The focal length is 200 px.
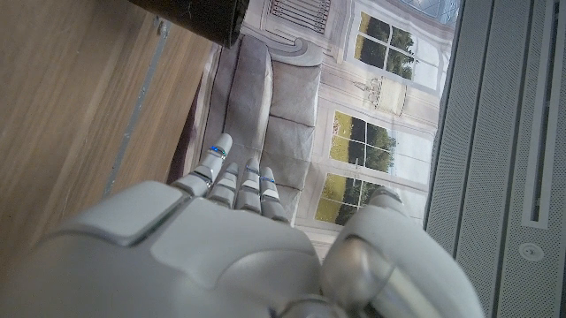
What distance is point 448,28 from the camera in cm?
78.0

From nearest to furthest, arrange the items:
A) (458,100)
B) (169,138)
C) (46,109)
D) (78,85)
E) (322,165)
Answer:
(46,109) < (78,85) < (169,138) < (322,165) < (458,100)

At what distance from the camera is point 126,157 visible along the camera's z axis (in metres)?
0.293

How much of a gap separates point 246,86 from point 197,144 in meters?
0.205

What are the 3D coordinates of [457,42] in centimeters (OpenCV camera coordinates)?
(141.7, -88.9, 155.7)

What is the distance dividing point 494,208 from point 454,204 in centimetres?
18.9

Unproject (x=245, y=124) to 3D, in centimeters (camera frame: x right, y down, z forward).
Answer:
(-9.7, -10.3, 56.3)

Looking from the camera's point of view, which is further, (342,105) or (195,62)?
(342,105)

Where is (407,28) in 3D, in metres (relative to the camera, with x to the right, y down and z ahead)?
(0.474, -0.463, 0.727)

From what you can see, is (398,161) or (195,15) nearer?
(195,15)

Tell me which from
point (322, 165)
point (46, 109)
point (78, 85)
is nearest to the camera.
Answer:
point (46, 109)

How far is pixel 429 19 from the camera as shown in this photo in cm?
76.0

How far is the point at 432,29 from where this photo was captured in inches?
30.00

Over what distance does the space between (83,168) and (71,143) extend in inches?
1.46

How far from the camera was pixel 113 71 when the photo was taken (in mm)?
209

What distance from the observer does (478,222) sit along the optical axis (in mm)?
1093

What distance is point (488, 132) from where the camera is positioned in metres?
1.186

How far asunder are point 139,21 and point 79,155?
0.152 metres

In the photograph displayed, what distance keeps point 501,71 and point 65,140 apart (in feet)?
6.413

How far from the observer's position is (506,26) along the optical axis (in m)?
1.271

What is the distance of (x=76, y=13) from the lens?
15.1 cm

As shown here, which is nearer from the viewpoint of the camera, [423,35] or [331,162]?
[331,162]

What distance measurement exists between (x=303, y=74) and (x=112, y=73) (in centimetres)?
50.5
